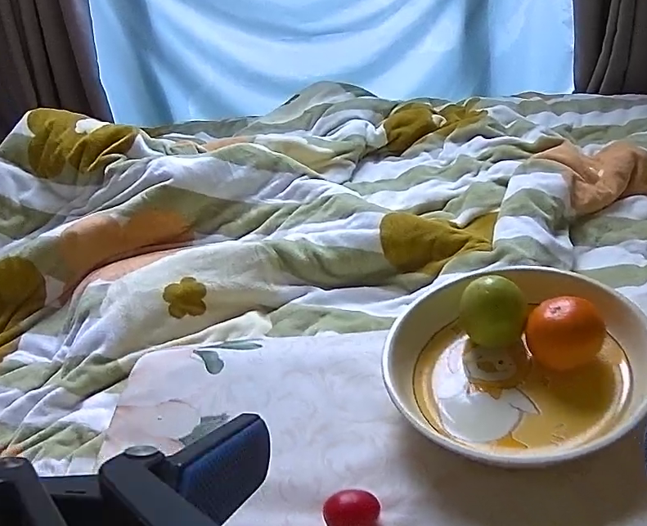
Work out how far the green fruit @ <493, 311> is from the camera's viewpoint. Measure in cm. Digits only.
42.1

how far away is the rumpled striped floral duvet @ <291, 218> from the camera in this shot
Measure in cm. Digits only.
98.4

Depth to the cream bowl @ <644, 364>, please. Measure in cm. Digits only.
37.5

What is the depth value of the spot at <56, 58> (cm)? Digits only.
140.7

